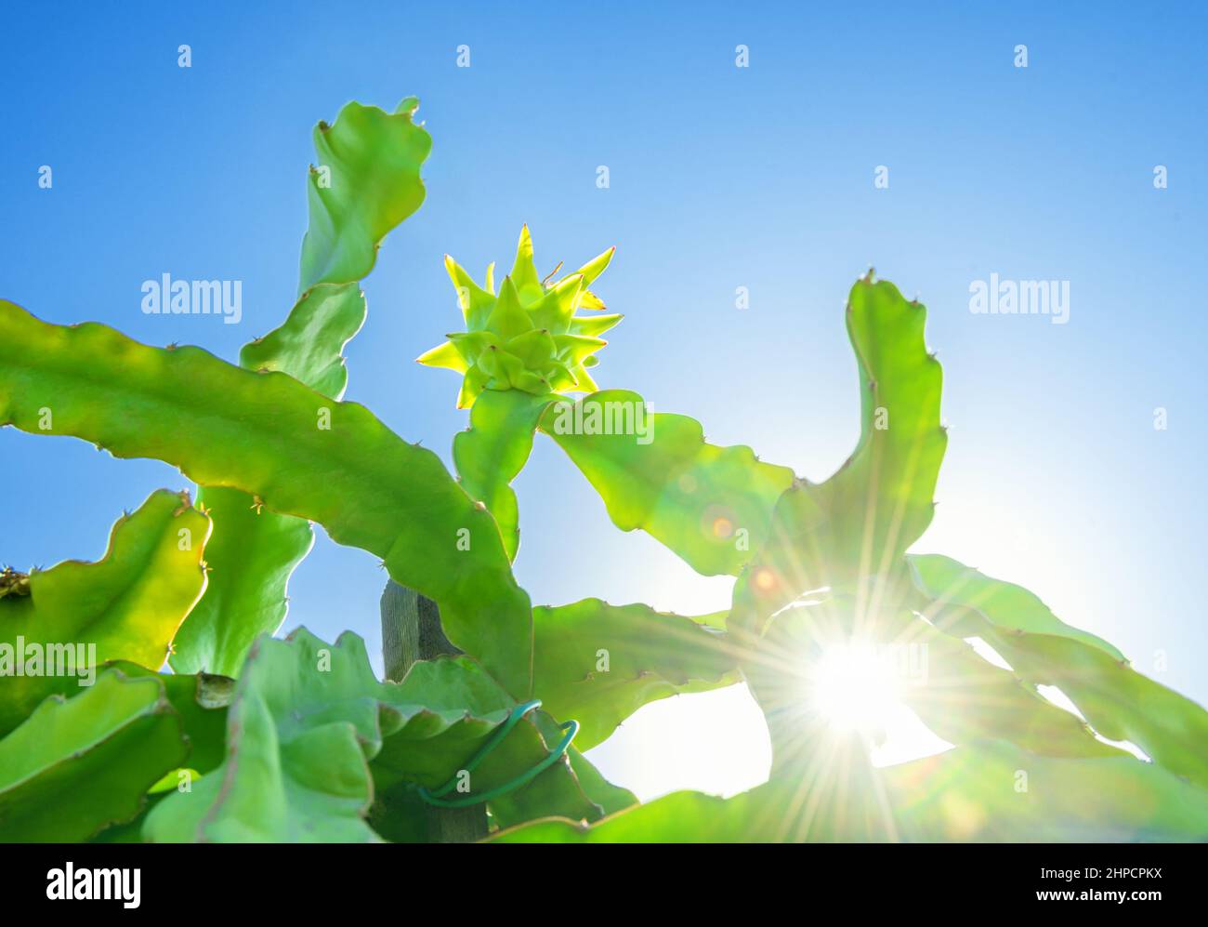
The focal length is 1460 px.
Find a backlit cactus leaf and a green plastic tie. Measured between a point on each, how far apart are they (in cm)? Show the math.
Backlit cactus leaf: at (307, 354), depth ≈ 84.8 cm
Green plastic tie: at (487, 750), depth ≈ 66.8 cm
Difference across the image ≈ 22.8 cm
Depth difference = 84.8 - 66.8 = 18.0 cm
Distance = √(difference across the image² + depth difference²) = √(22.8² + 18.0²) = 29.0 cm
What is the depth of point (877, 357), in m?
0.673
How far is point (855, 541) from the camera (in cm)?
69.3
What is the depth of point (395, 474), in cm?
75.7
